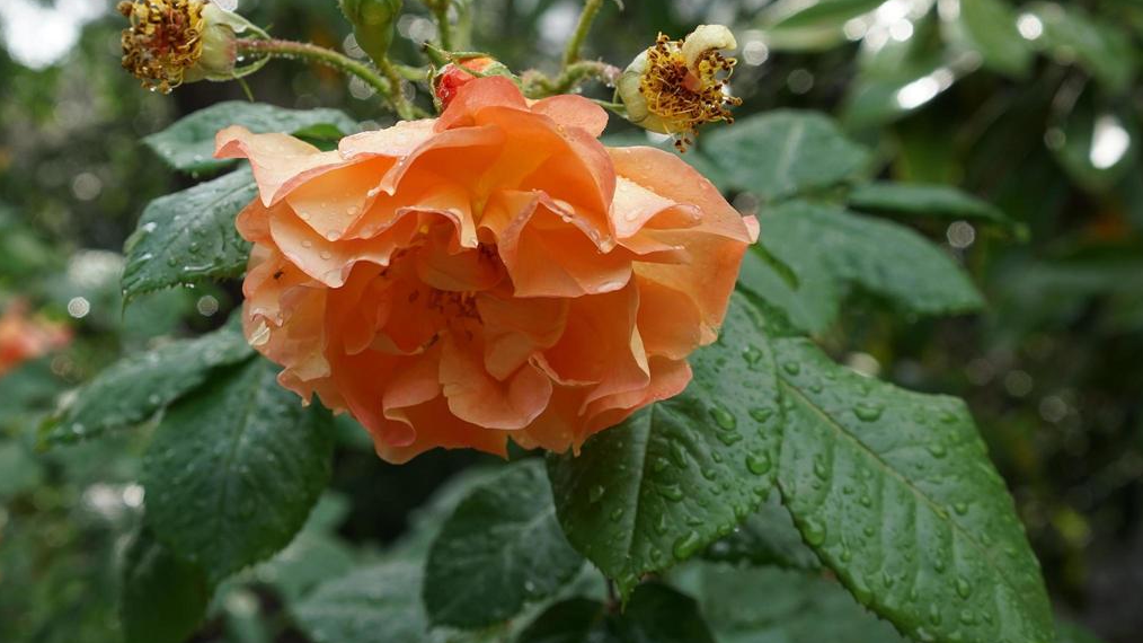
**Question:** Checking: how far is the thorny stem @ (339, 63) from my camera right now?
A. 0.25 meters
B. 0.46 meters
**Answer:** A

**Question:** which is nearer, point (220, 441) or the small green leaflet @ (906, 508)
A. point (220, 441)
B. the small green leaflet @ (906, 508)
**Answer:** B

**Question:** Depth reading at point (760, 457)?
A. 0.11 meters
B. 0.22 meters
C. 0.02 meters
D. 0.05 meters
**Answer:** B

**Question:** Let me check the distance from the thorny stem @ (339, 63) to the small green leaflet @ (906, 508).
A. 0.38 meters
B. 0.11 meters
C. 0.06 meters
D. 0.21 meters
**Answer:** B

**Question:** Measure the straight-line distance from point (747, 382) to point (220, 441).
A. 0.14 meters
B. 0.09 meters
C. 0.22 meters
**Answer:** B

